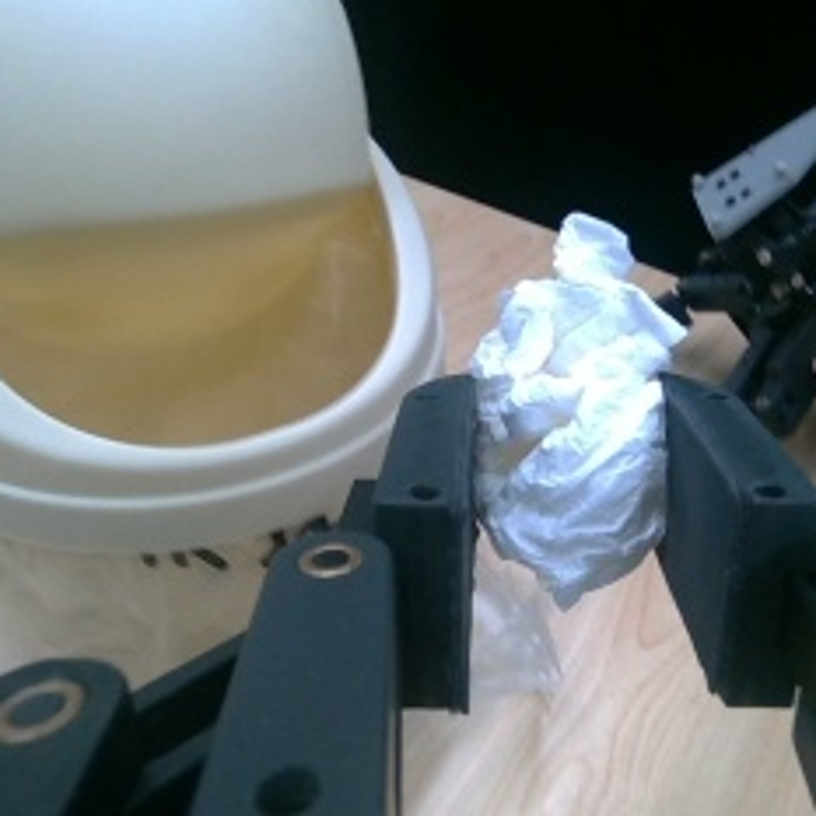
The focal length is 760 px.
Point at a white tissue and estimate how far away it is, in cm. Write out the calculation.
Pixel: (572, 355)
Edges: (479, 400), (660, 421)
Size in the image = sqrt((660 - 479)^2 + (421 - 400)^2) = 182 px
Physical size ≈ 2.3 cm
Distance from the camera = focal length * physical size / size in the image = 760 * 2.3 / 182 = 9.6 cm
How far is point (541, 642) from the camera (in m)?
0.279
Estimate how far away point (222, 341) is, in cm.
22.7
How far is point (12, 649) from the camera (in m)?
0.169
